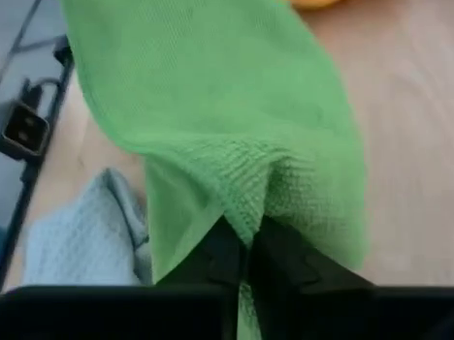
Hit the blue towel at 86,247 sideways toward the nearest side edge of the frame. Which way is that, left or right?
left
To protect a centred gripper from the blue towel at 86,247, on which side should a bumper pad go, right or left?
left
